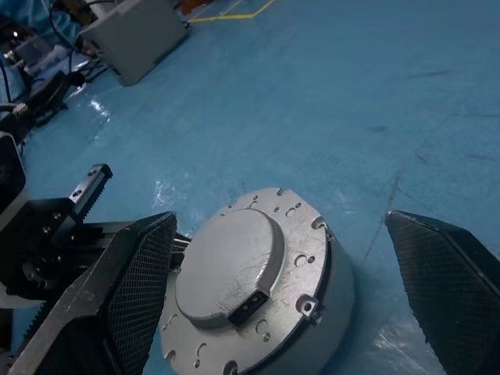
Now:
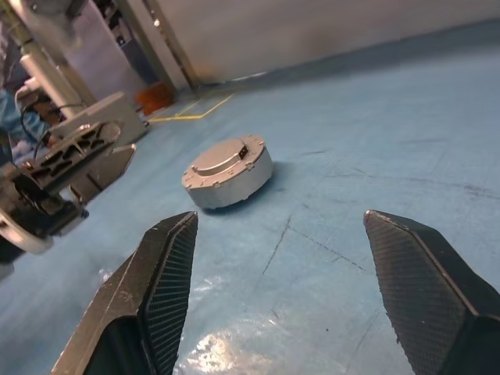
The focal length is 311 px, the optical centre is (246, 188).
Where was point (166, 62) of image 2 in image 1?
out of view
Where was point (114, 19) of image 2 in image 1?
out of view
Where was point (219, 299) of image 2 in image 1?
hidden
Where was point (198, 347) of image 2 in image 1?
hidden
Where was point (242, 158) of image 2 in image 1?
moved
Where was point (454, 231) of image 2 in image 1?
out of view
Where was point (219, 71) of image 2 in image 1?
out of view
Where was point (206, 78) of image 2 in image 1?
out of view
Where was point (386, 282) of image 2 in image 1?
on the gripper
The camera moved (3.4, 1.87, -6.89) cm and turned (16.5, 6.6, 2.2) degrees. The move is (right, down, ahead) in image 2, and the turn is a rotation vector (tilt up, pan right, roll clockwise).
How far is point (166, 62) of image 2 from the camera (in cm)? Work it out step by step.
Match in image 1: out of view, so can't triangulate
Depth ~ 88.9 cm
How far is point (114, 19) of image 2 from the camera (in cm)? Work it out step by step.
Match in image 1: out of view, so can't triangulate
Depth ~ 96.1 cm
